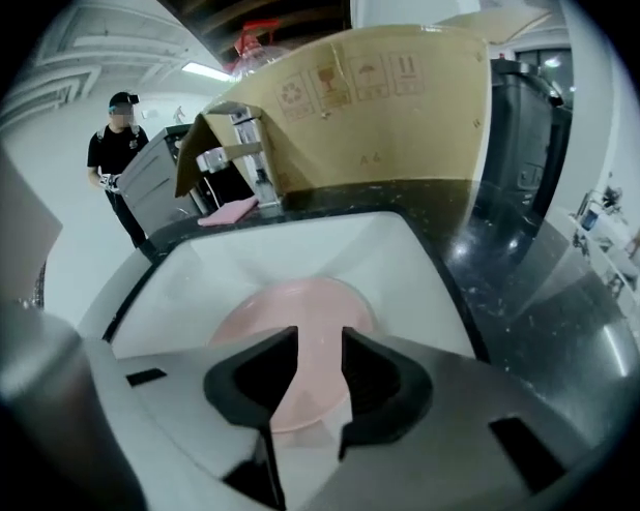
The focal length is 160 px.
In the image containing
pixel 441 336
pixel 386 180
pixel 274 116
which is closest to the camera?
pixel 441 336

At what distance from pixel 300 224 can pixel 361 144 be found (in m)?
0.18

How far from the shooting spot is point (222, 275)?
0.32m

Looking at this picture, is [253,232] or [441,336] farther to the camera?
[253,232]

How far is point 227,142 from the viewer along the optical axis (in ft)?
0.79

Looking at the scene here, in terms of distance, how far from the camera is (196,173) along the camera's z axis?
14.16 inches

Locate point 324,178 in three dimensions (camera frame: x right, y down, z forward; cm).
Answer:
(0.9, -15.6, 29.5)

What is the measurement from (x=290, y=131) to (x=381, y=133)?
15.7 cm

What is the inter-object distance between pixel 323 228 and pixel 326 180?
122 mm

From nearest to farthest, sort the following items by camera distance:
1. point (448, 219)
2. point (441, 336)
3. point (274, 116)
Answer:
point (441, 336)
point (448, 219)
point (274, 116)

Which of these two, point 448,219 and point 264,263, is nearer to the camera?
point 448,219

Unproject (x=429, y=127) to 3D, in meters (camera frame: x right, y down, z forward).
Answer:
(0.187, -0.221, 0.188)

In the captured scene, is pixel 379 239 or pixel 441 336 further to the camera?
pixel 379 239

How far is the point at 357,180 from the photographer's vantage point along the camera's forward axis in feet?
0.95

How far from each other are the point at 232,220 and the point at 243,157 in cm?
11.0

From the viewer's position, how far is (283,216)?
0.800ft

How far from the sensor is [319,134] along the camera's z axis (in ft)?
0.75

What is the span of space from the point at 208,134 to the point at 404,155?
0.45 metres

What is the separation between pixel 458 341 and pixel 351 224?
0.20m

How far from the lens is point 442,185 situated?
0.23m

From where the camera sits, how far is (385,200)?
0.721 feet

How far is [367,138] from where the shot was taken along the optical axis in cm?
22.4

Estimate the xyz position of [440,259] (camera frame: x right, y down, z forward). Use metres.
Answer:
(0.112, 0.004, 0.123)
